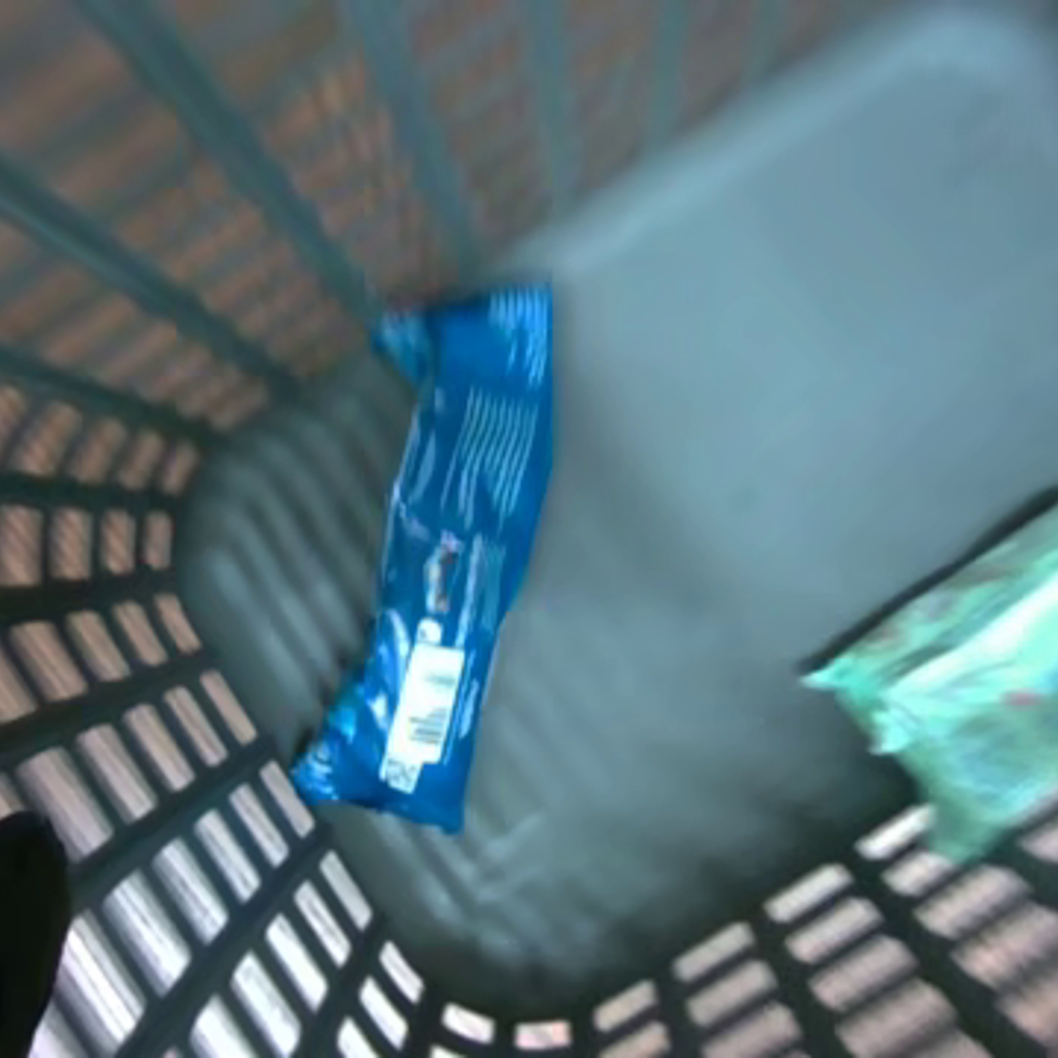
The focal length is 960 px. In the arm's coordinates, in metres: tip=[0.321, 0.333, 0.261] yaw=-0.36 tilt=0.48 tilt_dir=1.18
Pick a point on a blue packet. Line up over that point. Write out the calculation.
Blue packet: at (386, 762)
Spot straight below the gripper: (541, 641)
Gap right in the picture ≈ -0.050 m
Gap up in the picture ≈ -0.037 m
Picture right, in the arm's axes = (cos(yaw), sin(yaw)) = (cos(-0.36), sin(-0.36)) = (0.936, -0.352)
Picture up, in the arm's axes = (-sin(yaw), cos(yaw)) = (0.352, 0.936)
Move = gap right × picture right + gap up × picture up = -0.050 × (0.936, -0.352) + (-0.037) × (0.352, 0.936) = (-0.060, -0.017) m
New position = tip + move = (0.321, 0.333) + (-0.060, -0.017) = (0.261, 0.316) m
Length of the move = √((-0.060)² + (-0.017)²) = 0.062 m
Lined up before the move (within 0.02 m)? 0.062 ≥ 0.02, so no
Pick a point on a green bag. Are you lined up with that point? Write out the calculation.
Green bag: at (994, 686)
Spot straight below the gripper: (541, 641)
Gap right in the picture ≈ 0.141 m
Gap up in the picture ≈ -0.009 m
Picture right, in the arm's axes = (cos(yaw), sin(yaw)) = (cos(-0.36), sin(-0.36)) = (0.936, -0.352)
Picture up, in the arm's axes = (-sin(yaw), cos(yaw)) = (0.352, 0.936)
Move = gap right × picture right + gap up × picture up = 0.141 × (0.936, -0.352) + (-0.009) × (0.352, 0.936) = (0.129, -0.058) m
New position = tip + move = (0.321, 0.333) + (0.129, -0.058) = (0.450, 0.275) m
Length of the move = √(0.129² + (-0.058)²) = 0.141 m
Lined up (within 0.02 m)? 0.141 ≥ 0.02, so no
